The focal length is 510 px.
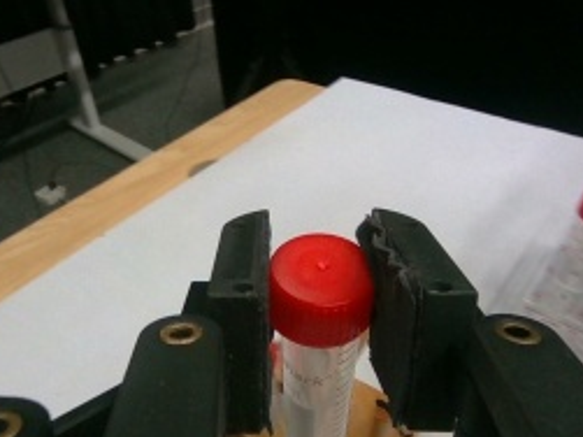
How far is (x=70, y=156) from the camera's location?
1.743m

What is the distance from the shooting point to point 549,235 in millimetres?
430

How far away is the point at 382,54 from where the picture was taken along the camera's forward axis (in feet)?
4.145

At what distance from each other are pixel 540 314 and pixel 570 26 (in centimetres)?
80.9

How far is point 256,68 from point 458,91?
27.13 inches

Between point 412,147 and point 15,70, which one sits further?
point 15,70

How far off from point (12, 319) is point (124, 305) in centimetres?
8.4

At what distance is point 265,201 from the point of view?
1.569ft

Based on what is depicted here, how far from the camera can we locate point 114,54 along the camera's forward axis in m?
2.339

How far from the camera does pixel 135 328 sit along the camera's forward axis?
0.360 meters

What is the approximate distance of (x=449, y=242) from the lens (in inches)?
16.78

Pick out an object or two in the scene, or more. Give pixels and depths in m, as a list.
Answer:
- red-capped tube [314, 396]: 0.100 m

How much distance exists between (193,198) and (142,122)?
1571 millimetres

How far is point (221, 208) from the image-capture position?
18.65 inches

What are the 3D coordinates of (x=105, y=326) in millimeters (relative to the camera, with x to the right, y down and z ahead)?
(-136, 79, 361)

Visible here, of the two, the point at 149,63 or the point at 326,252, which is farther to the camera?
the point at 149,63

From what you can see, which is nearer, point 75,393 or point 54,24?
point 75,393

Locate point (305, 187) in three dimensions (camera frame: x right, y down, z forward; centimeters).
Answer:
(1.3, -3.0, 49.4)
